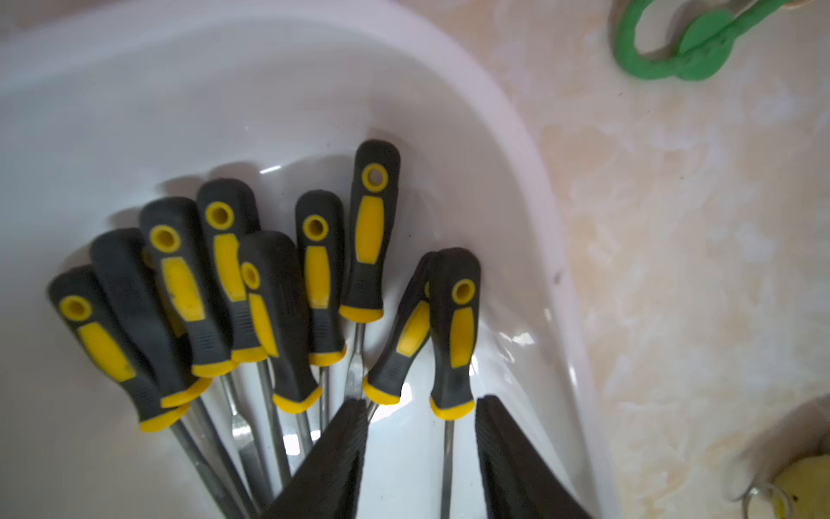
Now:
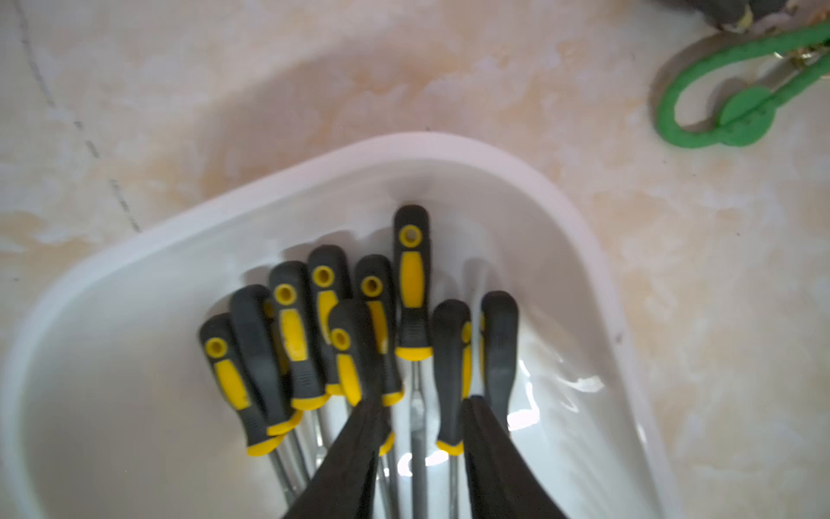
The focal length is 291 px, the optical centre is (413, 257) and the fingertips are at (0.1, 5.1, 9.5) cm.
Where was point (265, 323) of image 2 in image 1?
[145, 276]
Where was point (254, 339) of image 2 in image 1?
[131, 296]
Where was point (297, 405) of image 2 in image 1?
[199, 372]
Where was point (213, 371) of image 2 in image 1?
[77, 337]
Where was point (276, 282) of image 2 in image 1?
[151, 222]
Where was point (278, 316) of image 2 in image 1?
[160, 267]
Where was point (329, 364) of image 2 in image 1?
[235, 324]
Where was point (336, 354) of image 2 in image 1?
[248, 295]
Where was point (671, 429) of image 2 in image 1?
[603, 370]
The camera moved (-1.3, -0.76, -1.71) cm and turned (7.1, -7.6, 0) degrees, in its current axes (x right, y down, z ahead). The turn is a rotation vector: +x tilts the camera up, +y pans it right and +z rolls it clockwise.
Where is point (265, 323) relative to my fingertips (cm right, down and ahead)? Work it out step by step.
In image 1: (145, 276)
Lens distortion: small
Without the rotation = (145, 276) rotated by (-7.1, 7.6, 0) degrees = (206, 309)
Disparity in x = 206 − 265 = -59 px
Pixels from centre = 206 − 413 = -207 px
Depth = (focal length × move right − pixels from centre × move ahead) / disparity = (291 × (-1.3) − (-207) × (-1.71)) / (-59) = (-378.3 − 353.97) / (-59) = -732.27 / (-59) = 12.4 cm
Right of the camera ≈ -6.3 cm
Down from the camera ≈ 2.6 cm
Offset = (right, down, depth) − fingertips = (-6.3, 2.6, 12.4) − (0.1, 5.1, 9.5) = (-6.4, -2.5, 2.9) cm
Between the fingers? no
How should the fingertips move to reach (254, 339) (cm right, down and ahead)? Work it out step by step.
In image 1: (131, 296)
Lens distortion: small
Without the rotation = (131, 296) rotated by (-7.1, 7.6, 0) degrees = (192, 327)
Disparity in x = 192 − 254 = -62 px
Pixels from centre = 192 − 413 = -221 px
Depth = (focal length × move right − pixels from centre × move ahead) / disparity = (291 × (-1.3) − (-221) × (-1.71)) / (-62) = (-378.3 − 377.91) / (-62) = -756.21 / (-62) = 12.2 cm
Right of the camera ≈ -6.7 cm
Down from the camera ≈ 3.2 cm
Offset = (right, down, depth) − fingertips = (-6.7, 3.2, 12.2) − (0.1, 5.1, 9.5) = (-6.8, -1.9, 2.7) cm
Between the fingers? no
